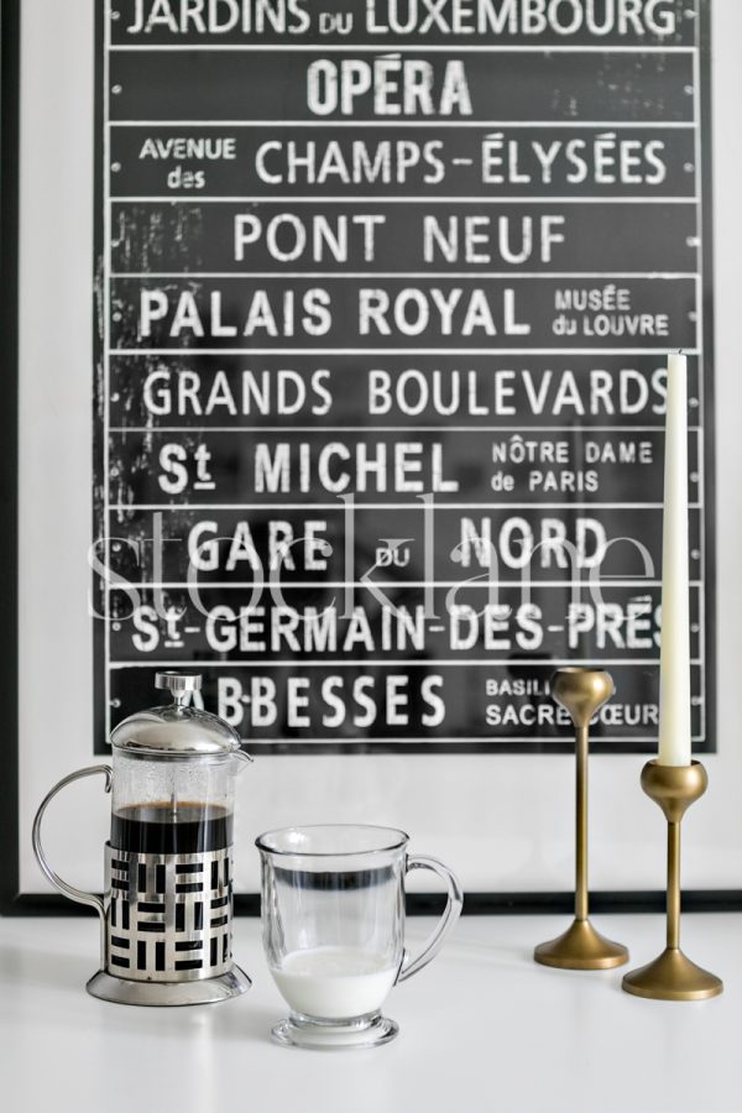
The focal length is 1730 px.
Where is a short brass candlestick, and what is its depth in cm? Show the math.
Position in the image: (580, 930)
Edge pixels: (580, 668), (580, 967)
Size in pixels = 967 - 668 = 299 px
Physical size ≈ 18.4 cm
Depth = focal length × physical size / size in pixels = 1730 × 18.4 / 299 = 106.5 cm
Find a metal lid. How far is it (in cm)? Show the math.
Position in the image: (176, 724)
Edge pixels: (114, 727), (236, 732)
Size in pixels = √((236 - 114)² + (732 - 727)²) = 122 px
Physical size ≈ 7.2 cm
Depth = focal length × physical size / size in pixels = 1730 × 7.2 / 122 = 102.1 cm
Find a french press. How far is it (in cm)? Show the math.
Position in the image: (165, 855)
Edge pixels: (160, 1003), (170, 672)
Size in pixels = √((170 - 160)² + (1003 - 672)²) = 331 px
Physical size ≈ 19.3 cm
Depth = focal length × physical size / size in pixels = 1730 × 19.3 / 331 = 100.9 cm
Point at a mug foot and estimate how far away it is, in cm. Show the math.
Position in the image: (334, 1033)
Edge pixels: (271, 1034), (398, 1030)
Size in pixels = √((398 - 271)² + (1034 - 1030)²) = 127 px
Physical size ≈ 6.9 cm
Depth = focal length × physical size / size in pixels = 1730 × 6.9 / 127 = 94.0 cm
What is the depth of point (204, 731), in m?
1.025
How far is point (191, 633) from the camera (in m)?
1.178
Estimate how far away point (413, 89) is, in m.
1.191
